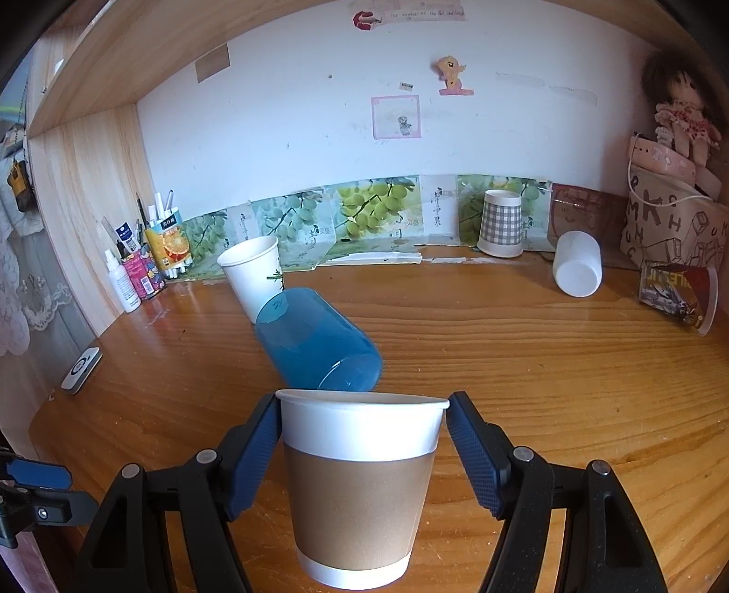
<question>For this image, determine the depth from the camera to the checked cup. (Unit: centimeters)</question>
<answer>34.8 cm.</answer>
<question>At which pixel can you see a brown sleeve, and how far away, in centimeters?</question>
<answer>[360, 487], 7.6 cm</answer>
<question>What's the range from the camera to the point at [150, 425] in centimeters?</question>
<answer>19.9 cm.</answer>
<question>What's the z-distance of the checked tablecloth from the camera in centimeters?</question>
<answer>I can't find the checked tablecloth in this picture.</answer>
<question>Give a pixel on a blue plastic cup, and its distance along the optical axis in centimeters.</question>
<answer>[315, 346], 18.6 cm</answer>
